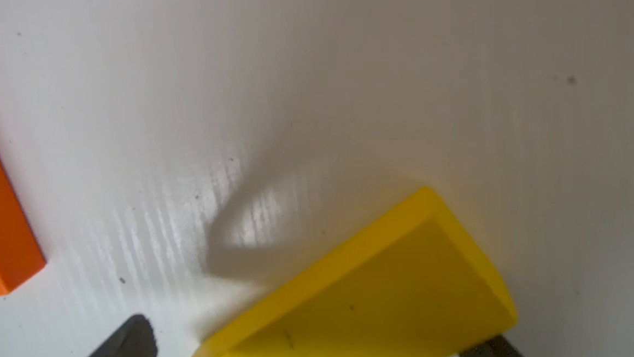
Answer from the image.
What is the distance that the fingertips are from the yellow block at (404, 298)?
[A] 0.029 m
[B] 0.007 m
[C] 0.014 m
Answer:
A
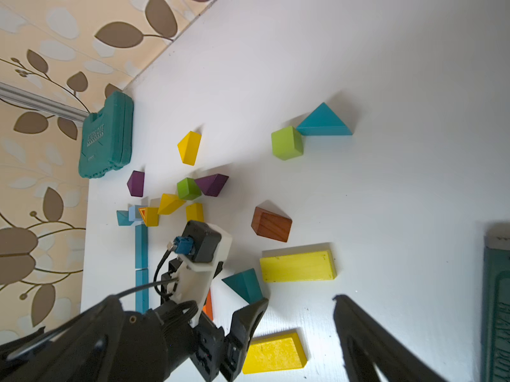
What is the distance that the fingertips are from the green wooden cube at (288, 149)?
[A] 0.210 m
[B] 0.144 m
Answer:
A
